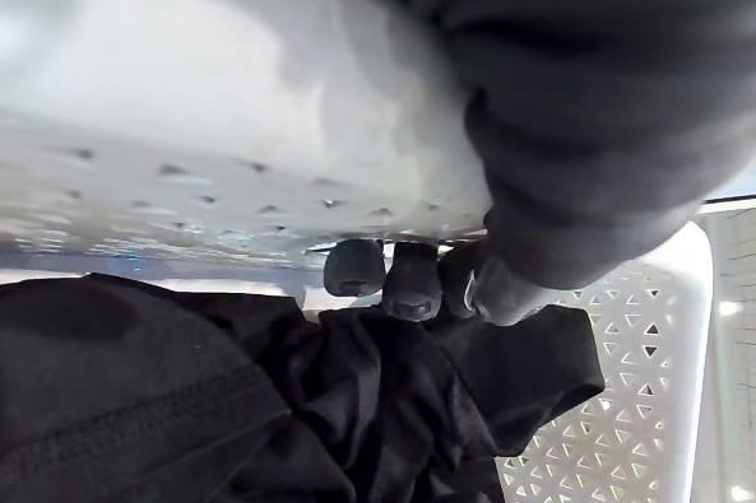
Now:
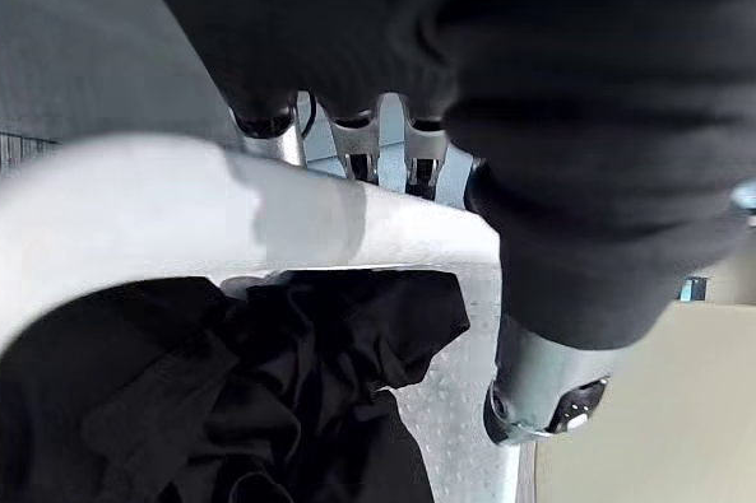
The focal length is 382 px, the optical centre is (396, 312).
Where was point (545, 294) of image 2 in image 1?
on the gripper
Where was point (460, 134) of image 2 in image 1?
on the gripper
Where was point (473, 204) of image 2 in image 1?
on the gripper
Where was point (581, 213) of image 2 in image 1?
on the gripper
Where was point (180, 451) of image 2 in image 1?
on the gripper
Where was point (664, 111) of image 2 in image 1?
on the gripper
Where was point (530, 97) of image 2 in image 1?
on the gripper
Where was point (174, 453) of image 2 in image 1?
on the gripper
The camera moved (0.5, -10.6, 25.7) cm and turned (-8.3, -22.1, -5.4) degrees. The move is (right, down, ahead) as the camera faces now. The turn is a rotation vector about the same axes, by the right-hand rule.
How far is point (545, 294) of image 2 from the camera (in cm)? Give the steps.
In image 1: it moves with the camera, so can't triangulate
Depth ≈ 6.7 cm
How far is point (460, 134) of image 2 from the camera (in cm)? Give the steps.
In image 1: it moves with the camera, so can't triangulate
Depth ≈ 5.7 cm
